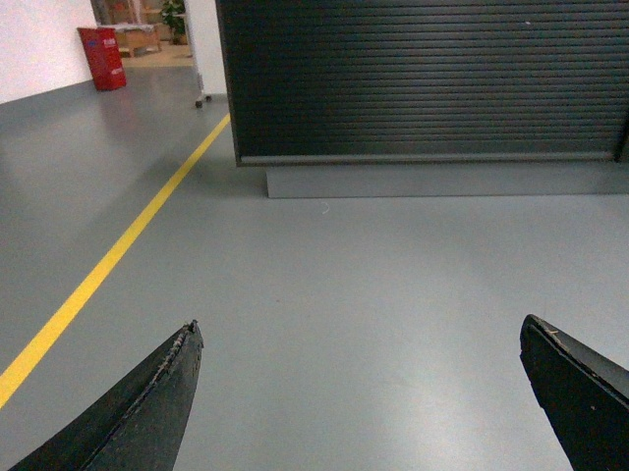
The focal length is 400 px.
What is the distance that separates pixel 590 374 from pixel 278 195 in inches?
56.97

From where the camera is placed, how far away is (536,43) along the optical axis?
119.0 cm

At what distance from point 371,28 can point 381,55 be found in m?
0.080

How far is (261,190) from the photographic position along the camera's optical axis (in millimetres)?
1580

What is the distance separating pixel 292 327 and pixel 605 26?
4.163ft

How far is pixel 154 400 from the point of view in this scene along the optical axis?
77mm

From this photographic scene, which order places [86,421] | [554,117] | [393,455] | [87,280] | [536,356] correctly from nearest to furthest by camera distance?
1. [86,421]
2. [536,356]
3. [393,455]
4. [87,280]
5. [554,117]

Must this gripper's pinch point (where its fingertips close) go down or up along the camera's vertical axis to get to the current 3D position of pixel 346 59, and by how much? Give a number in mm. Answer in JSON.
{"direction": "up", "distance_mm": 591}

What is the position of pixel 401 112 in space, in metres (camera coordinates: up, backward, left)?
(0.430, -1.291, -0.250)

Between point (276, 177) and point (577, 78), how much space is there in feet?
3.405

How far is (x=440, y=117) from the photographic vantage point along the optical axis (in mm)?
1298

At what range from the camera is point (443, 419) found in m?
0.711

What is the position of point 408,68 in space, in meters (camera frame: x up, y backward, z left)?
(0.547, -1.225, -0.259)

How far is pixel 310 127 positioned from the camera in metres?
1.314

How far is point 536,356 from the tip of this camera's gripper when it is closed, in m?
0.042

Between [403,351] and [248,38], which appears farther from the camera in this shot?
[248,38]

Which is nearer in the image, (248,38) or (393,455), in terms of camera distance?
(393,455)

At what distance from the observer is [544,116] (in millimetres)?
1296

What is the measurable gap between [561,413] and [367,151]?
1320mm

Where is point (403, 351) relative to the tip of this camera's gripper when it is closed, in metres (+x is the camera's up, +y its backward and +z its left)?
(-0.214, -0.750, -0.161)

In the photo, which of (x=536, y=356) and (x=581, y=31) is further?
(x=581, y=31)

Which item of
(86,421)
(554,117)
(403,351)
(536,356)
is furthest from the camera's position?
(554,117)

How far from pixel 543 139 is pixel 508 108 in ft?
0.574

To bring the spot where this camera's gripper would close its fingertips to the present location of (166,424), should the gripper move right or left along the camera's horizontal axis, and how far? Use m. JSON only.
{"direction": "left", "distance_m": 0.042}

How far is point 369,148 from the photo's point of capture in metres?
1.348

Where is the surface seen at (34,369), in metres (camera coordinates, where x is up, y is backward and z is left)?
(-0.269, -0.819, 0.612)

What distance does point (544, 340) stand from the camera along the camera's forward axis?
0.089 metres
